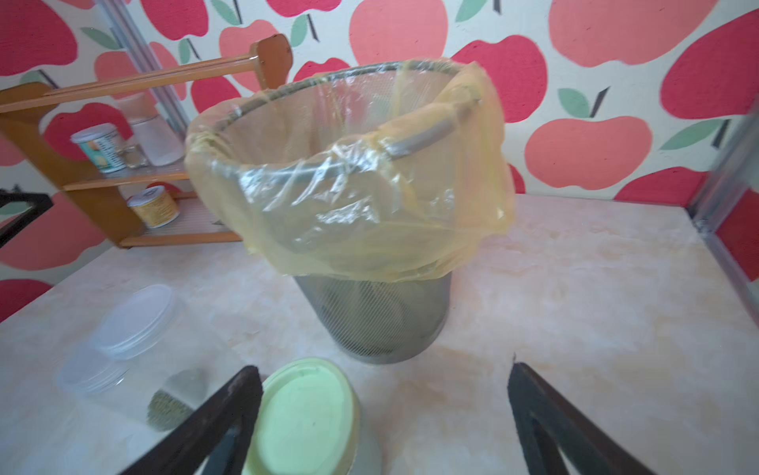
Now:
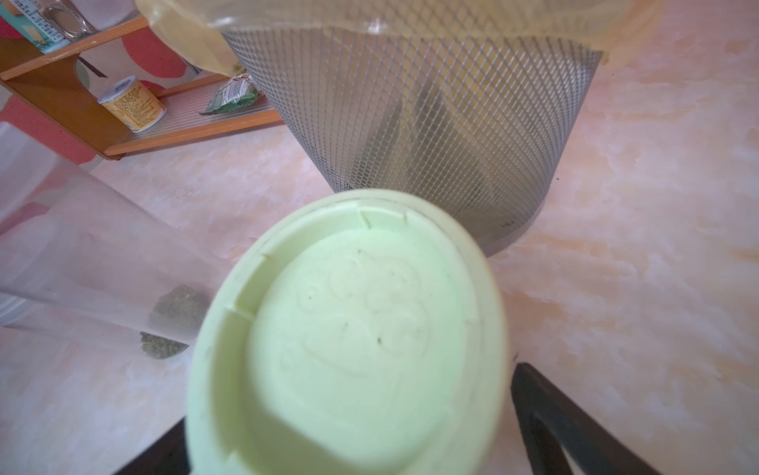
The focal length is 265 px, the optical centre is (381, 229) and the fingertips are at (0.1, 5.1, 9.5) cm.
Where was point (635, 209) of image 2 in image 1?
[492, 333]
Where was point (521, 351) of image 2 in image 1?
[419, 423]
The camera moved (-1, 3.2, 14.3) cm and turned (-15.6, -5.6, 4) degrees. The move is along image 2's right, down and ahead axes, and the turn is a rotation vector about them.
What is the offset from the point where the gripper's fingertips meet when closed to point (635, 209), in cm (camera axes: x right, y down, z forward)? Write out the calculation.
Same point in image 1: (492, 333)
Lens distortion: small
Corrected for the turn = (492, 333) rotated by (15.6, 5.6, -4) degrees = (520, 250)
Disparity in x = 520 − 635 = -115 px
Pixels from centre = 520 − 381 = 139 px
Depth = (focal length × move right − pixels from centre × move ahead) ÷ disparity = (265 × (-1) − 139 × 14.3) ÷ (-115) = (-265 − 1987.7) ÷ (-115) = -2252.7 ÷ (-115) = 19.6 cm
Right of the camera = (x − centre x) × depth ÷ focal length = (635 − 381) × 19.6 ÷ 265 = 18.8 cm
Down from the camera = (y − centre y) × depth ÷ focal length = (209 − 229) × 19.6 ÷ 265 = -1.5 cm
From the fingertips = (right, down, depth) − fingertips = (18.8, -1.5, 19.6) − (0.1, 5.1, 9.5) = (18.7, -6.6, 10.1) cm
Is that point where the fingertips would close? no
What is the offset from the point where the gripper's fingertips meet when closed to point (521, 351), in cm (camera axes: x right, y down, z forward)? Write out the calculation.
Same point in image 1: (419, 423)
Lens distortion: small
Corrected for the turn = (419, 423) rotated by (15.6, 5.6, -4) degrees = (448, 328)
Disparity in x = 448 − 521 = -73 px
Pixels from centre = 448 − 381 = 67 px
Depth = (focal length × move right − pixels from centre × move ahead) ÷ disparity = (265 × (-1) − 67 × 14.3) ÷ (-73) = (-265 − 958.1) ÷ (-73) = -1223.1 ÷ (-73) = 16.8 cm
Right of the camera ≈ 8.9 cm
Down from the camera ≈ 7.2 cm
From the fingertips = (right, down, depth) − fingertips = (8.9, 7.2, 16.8) − (0.1, 5.1, 9.5) = (8.8, 2.1, 7.3) cm
Is that point where the fingertips would close? no
